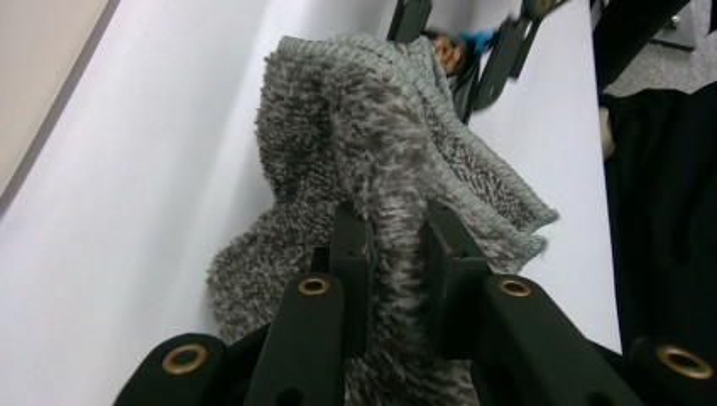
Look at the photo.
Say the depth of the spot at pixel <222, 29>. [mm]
220 mm
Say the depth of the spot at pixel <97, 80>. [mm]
203 mm
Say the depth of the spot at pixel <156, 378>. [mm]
52 mm
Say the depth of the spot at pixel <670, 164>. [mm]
284 mm
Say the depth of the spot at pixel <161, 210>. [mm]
185 mm
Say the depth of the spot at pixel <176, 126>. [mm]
199 mm
